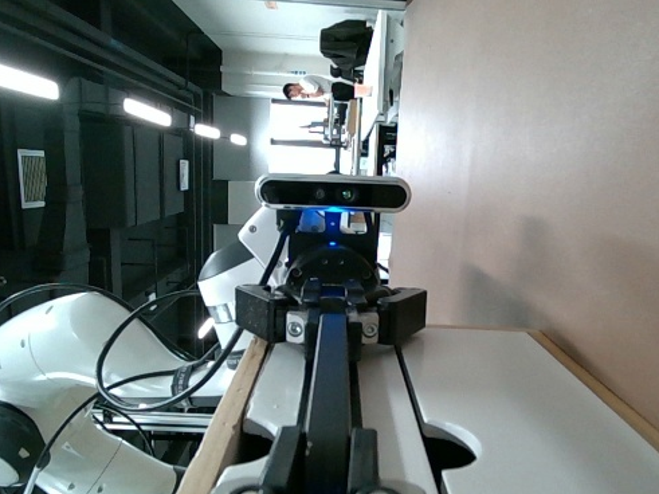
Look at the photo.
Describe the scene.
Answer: The view is turned sideways and shows a room with a dark ceiling and bright lights. A white robot arm with black cables and a silver-edged camera is at a white panel with wood-coloured edges and dark cutouts. A person and desks are visible in the background, near a bright window.
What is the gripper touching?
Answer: A white panel, apparently at its cutout handle
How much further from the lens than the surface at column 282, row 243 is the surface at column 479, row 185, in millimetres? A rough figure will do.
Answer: 208 millimetres
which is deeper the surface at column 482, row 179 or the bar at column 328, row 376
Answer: the surface at column 482, row 179
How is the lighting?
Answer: Bright ceiling lights and a bright window light the room, while the ceiling area itself stays dark.
